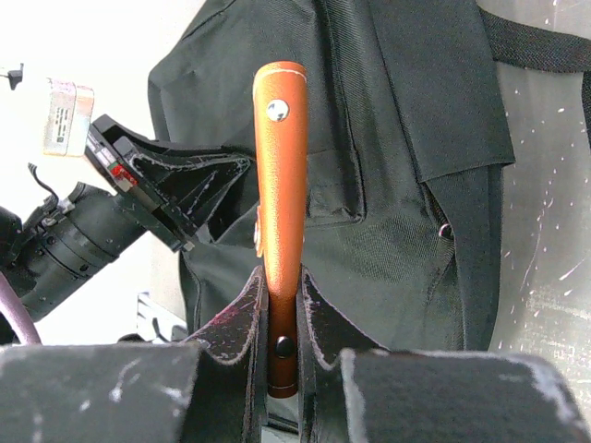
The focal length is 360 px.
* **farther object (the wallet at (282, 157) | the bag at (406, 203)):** The bag
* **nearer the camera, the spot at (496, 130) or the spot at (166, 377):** The spot at (166, 377)
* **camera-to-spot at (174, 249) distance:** 0.287 m
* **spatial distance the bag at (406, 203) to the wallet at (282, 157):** 0.137 m
